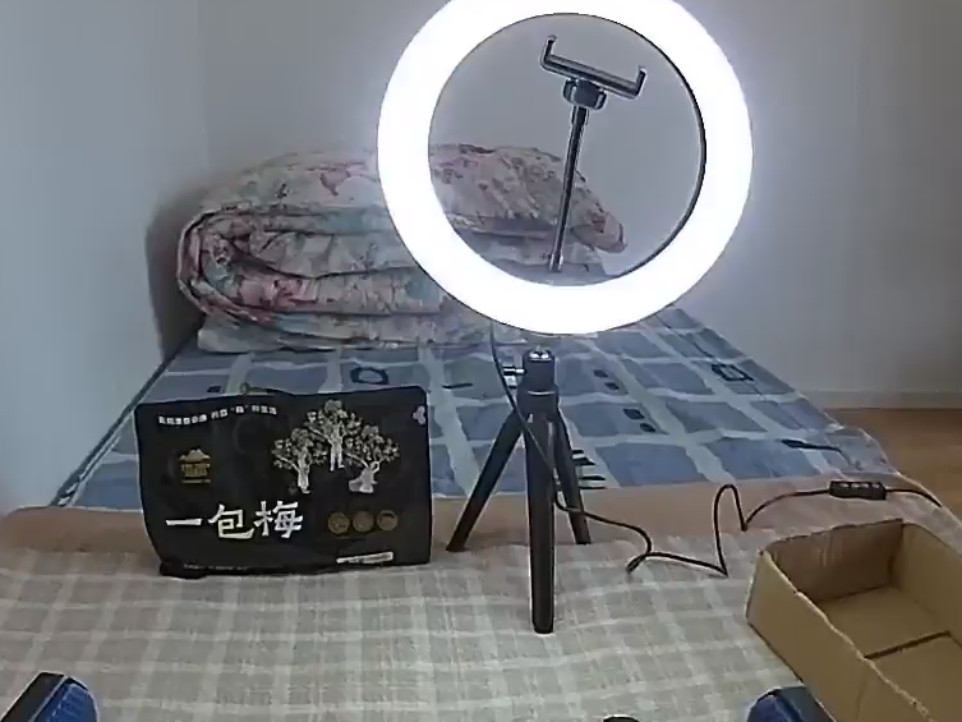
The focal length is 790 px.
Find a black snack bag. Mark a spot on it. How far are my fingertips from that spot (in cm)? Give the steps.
Where the fingertips would meet: at (410, 667), depth ≈ 13.1 cm
Black snack bag: at (282, 479), depth ≈ 61.8 cm
Forward = object depth - fingertip depth = 61.8 - 13.1 = 48.7 cm
Right of the fingertips ≈ -10.2 cm
Down from the fingertips ≈ -2.1 cm
Straight-line distance = sqrt(forward^2 + right^2 + down^2) = sqrt(48.7^2 + (-10.2)^2 + (-2.1)^2) = 49.8 cm
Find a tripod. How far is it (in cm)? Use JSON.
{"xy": [541, 435], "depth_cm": 57.8}
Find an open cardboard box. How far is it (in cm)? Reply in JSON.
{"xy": [923, 666], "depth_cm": 47.6}
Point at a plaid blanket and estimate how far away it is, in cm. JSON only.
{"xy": [282, 679], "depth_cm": 51.3}
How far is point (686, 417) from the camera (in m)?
0.997
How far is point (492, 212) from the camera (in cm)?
120.1
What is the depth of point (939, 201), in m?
1.681
